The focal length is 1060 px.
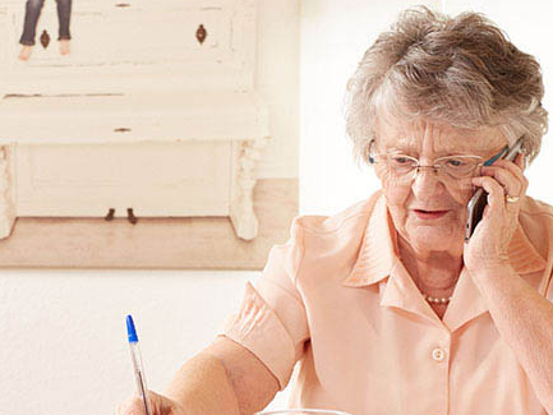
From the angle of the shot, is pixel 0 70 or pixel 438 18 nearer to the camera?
pixel 438 18

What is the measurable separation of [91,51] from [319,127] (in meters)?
0.63

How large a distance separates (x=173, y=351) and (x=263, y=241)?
0.37m

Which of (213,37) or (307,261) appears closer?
(307,261)

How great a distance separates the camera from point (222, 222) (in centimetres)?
272

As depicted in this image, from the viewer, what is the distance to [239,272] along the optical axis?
273cm

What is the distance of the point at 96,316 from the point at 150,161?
1.42ft

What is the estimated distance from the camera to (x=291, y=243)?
1.80m

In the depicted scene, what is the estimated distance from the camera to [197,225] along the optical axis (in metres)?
2.73

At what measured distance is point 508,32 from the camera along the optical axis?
2.85 m

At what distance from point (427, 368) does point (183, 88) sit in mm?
1269

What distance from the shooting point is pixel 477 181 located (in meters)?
1.69

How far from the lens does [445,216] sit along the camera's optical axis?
1720 millimetres

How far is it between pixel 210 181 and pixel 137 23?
45 centimetres

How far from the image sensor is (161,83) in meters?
2.72

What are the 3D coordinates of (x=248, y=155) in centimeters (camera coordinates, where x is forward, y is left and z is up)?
(272, 7, 13)

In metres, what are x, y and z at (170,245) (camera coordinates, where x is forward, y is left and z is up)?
(2.73, 0.28, -0.10)

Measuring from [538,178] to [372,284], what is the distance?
1267 mm

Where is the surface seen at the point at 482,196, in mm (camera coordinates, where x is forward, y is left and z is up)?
(1694, -317, 18)

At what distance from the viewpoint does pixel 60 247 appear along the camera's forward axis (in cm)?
275

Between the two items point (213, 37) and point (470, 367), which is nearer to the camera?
point (470, 367)
